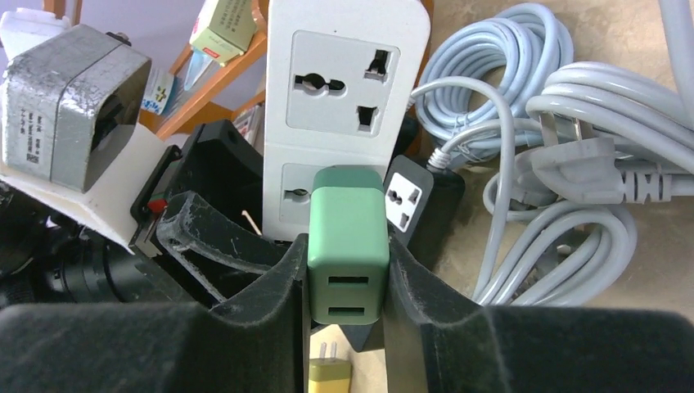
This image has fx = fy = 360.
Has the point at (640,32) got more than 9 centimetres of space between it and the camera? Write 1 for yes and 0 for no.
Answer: 1
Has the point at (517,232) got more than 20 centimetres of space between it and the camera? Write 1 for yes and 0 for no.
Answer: 1
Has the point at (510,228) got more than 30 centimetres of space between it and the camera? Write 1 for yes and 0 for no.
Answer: 0
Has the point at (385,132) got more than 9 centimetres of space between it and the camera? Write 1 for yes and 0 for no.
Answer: 1
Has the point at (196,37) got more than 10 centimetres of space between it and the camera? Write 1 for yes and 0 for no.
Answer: 1
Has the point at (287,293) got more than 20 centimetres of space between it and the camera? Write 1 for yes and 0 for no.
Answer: 0
